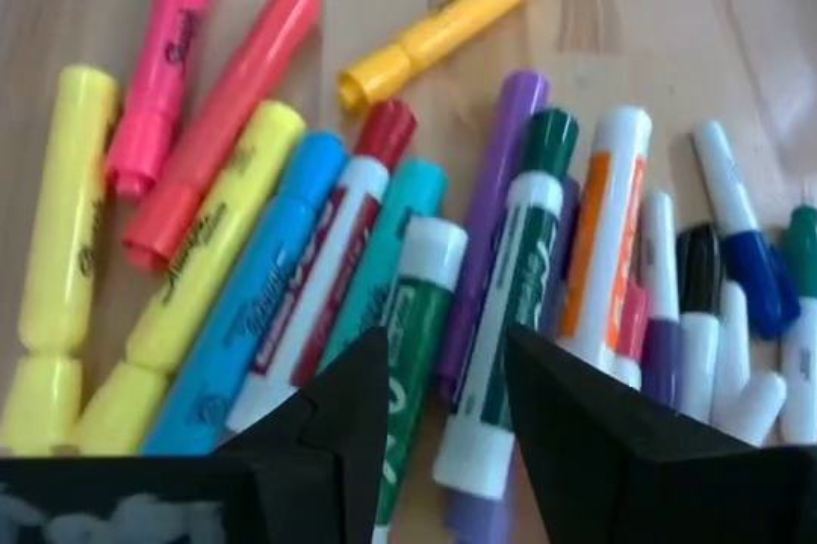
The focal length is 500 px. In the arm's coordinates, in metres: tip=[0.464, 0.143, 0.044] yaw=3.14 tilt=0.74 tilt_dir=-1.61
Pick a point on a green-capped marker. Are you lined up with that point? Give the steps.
Green-capped marker: pixel (802, 342)
Spot straight below the gripper: (442, 383)
Offset right in the image ≈ 0.121 m
Offset up in the image ≈ 0.016 m
Image right, in the arm's axes = (cos(yaw), sin(yaw)) = (cos(3.14), sin(3.14)) = (-1.000, 0.002)
Image up, in the arm's axes = (-sin(yaw), cos(yaw)) = (-0.002, -1.000)
Move = offset right × image right + offset up × image up = 0.121 × (-1.000, 0.002) + 0.016 × (-0.002, -1.000) = (-0.121, -0.016) m
Goal = tip + move = (0.464, 0.143) + (-0.121, -0.016) = (0.343, 0.127) m
Length of the move = √((-0.121)² + (-0.016)²) = 0.122 m
Lined up (within 0.02 m)? 0.122 ≥ 0.02, so no
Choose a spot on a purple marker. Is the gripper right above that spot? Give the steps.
Purple marker: pixel (524, 92)
Spot straight below the gripper: (442, 383)
Offset right in the image ≈ 0.032 m
Offset up in the image ≈ 0.105 m
Image right, in the arm's axes = (cos(yaw), sin(yaw)) = (cos(3.14), sin(3.14)) = (-1.000, 0.002)
Image up, in the arm's axes = (-sin(yaw), cos(yaw)) = (-0.002, -1.000)
Move = offset right × image right + offset up × image up = 0.032 × (-1.000, 0.002) + 0.105 × (-0.002, -1.000) = (-0.032, -0.105) m
Goal = tip + move = (0.464, 0.143) + (-0.032, -0.105) = (0.432, 0.038) m
Length of the move = √((-0.032)² + (-0.105)²) = 0.110 m
Lined up (within 0.02 m)? 0.110 ≥ 0.02, so no
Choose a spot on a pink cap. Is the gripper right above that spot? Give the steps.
Pink cap: pixel (634, 299)
Spot straight below the gripper: (442, 383)
Offset right in the image ≈ 0.063 m
Offset up in the image ≈ 0.028 m
Image right, in the arm's axes = (cos(yaw), sin(yaw)) = (cos(3.14), sin(3.14)) = (-1.000, 0.002)
Image up, in the arm's axes = (-sin(yaw), cos(yaw)) = (-0.002, -1.000)
Move = offset right × image right + offset up × image up = 0.063 × (-1.000, 0.002) + 0.028 × (-0.002, -1.000) = (-0.063, -0.028) m
Goal = tip + move = (0.464, 0.143) + (-0.063, -0.028) = (0.401, 0.115) m
Length of the move = √((-0.063)² + (-0.028)²) = 0.069 m
Lined up (within 0.02 m)? 0.069 ≥ 0.02, so no
